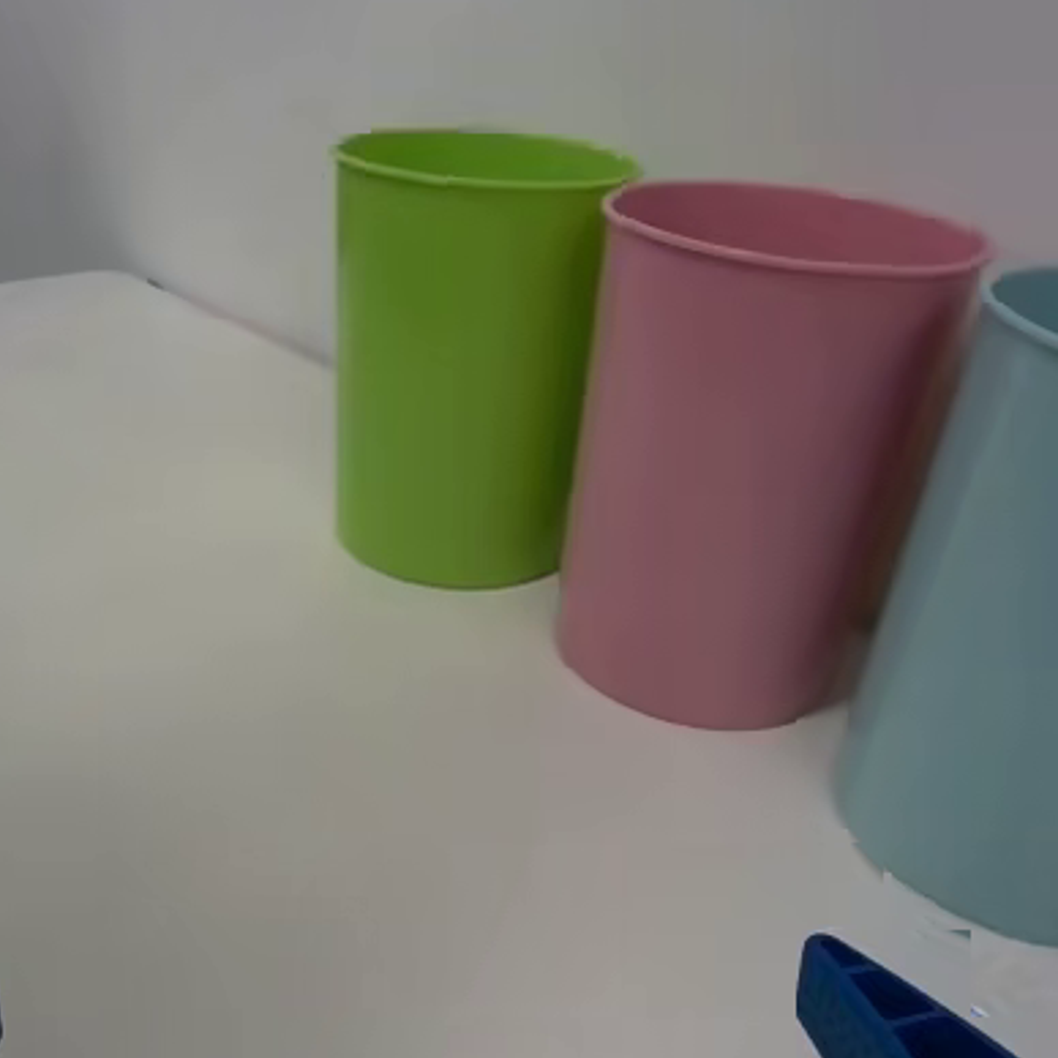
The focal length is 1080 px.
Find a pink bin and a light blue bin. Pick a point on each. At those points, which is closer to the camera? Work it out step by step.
Pink bin: at (756, 467), depth ≈ 45.0 cm
Light blue bin: at (988, 672), depth ≈ 38.6 cm
Depths: 38.6 < 45.0
Answer: light blue bin
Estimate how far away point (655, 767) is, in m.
0.50
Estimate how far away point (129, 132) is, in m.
1.00
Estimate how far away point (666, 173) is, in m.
0.60
